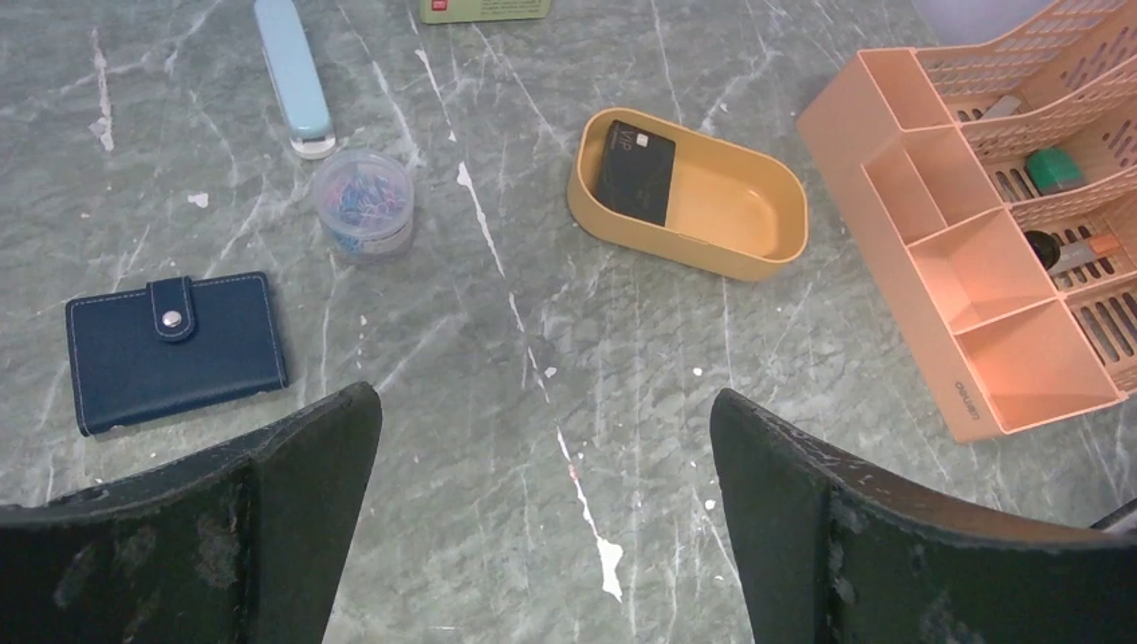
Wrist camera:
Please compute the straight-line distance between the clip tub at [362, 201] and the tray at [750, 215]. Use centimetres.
Approximately 31.5 centimetres.

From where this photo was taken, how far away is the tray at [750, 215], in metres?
Approximately 0.493 metres.

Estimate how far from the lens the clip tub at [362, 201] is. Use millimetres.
Approximately 351 millimetres.

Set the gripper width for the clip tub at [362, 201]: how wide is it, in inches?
Approximately 2.3 inches.

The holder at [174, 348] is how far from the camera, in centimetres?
Approximately 32.8 centimetres.

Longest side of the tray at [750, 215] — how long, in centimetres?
Approximately 19.3 centimetres.

